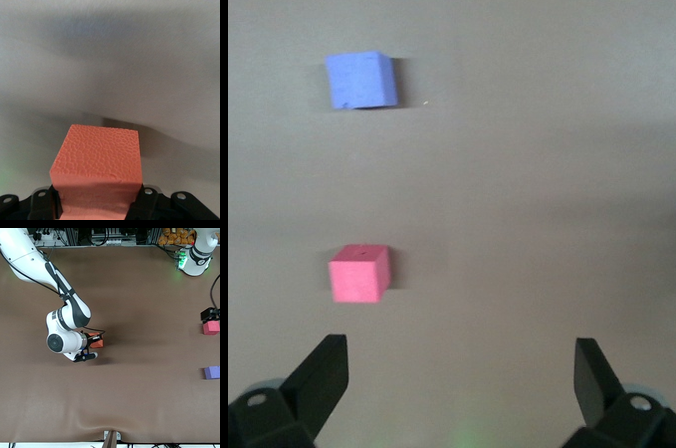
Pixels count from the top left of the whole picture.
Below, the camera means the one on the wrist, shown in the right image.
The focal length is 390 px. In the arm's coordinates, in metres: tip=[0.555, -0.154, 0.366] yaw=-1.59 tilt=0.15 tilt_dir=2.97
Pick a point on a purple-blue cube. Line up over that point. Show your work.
Purple-blue cube: pixel (362, 81)
Spot straight below the gripper: (484, 194)
Gap right in the image ≈ -0.135 m
Gap up in the image ≈ 0.144 m
Image right, in the arm's axes = (cos(yaw), sin(yaw)) = (cos(-1.59), sin(-1.59)) = (-0.019, -1.000)
Image up, in the arm's axes = (-sin(yaw), cos(yaw)) = (1.000, -0.019)
Move = gap right * image right + gap up * image up = -0.135 * (-0.019, -1.000) + 0.144 * (1.000, -0.019) = (0.147, 0.132) m
Goal = tip + move = (0.555, -0.154) + (0.147, 0.132) = (0.702, -0.022) m
Distance to move = sqrt(0.147^2 + 0.132^2) = 0.198 m
Lined up to begin with (within 0.02 m)? 0.198 >= 0.02, so no
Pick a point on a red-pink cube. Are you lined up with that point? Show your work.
Red-pink cube: pixel (361, 274)
Spot straight below the gripper: (484, 194)
Gap right in the image ≈ -0.161 m
Gap up in the image ≈ -0.093 m
Image right, in the arm's axes = (cos(yaw), sin(yaw)) = (cos(-1.59), sin(-1.59)) = (-0.019, -1.000)
Image up, in the arm's axes = (-sin(yaw), cos(yaw)) = (1.000, -0.019)
Move = gap right * image right + gap up * image up = -0.161 * (-0.019, -1.000) + (-0.093) * (1.000, -0.019) = (-0.090, 0.163) m
Goal = tip + move = (0.555, -0.154) + (-0.090, 0.163) = (0.465, 0.009) m
Distance to move = sqrt((-0.090)^2 + 0.163^2) = 0.186 m
Lined up (within 0.02 m)? 0.186 >= 0.02, so no
